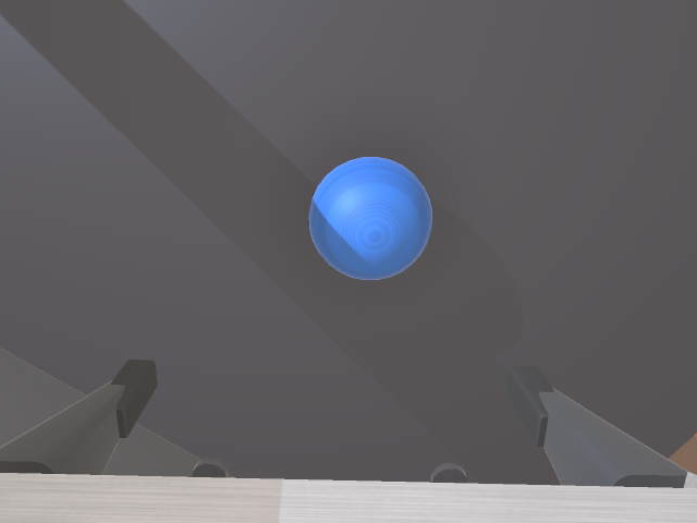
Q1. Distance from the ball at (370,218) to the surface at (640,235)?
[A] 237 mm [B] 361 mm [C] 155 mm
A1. C

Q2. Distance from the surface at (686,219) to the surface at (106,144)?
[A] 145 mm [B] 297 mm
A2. B

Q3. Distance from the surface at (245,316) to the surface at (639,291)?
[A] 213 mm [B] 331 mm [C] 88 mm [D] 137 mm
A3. A

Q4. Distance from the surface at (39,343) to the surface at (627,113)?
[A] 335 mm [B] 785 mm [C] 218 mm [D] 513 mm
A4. A

